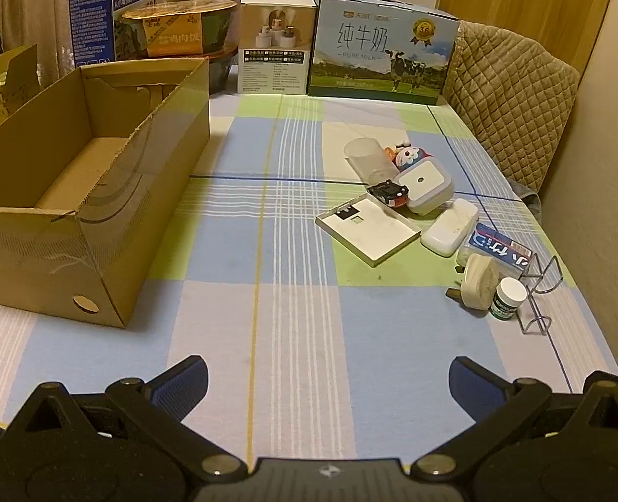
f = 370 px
Please compare the surface at (x=433, y=152) and the surface at (x=572, y=122) and say which is nearer to the camera.
surface at (x=433, y=152)
Which has the larger depth value, the surface at (x=308, y=292) or the surface at (x=116, y=273)?
surface at (x=308, y=292)
Which is nearer to the camera, would you say: the surface at (x=86, y=58) or the surface at (x=512, y=313)?
surface at (x=512, y=313)
i need the depth for the surface at (x=479, y=296)
In m, please. Leave out the unit.
0.314
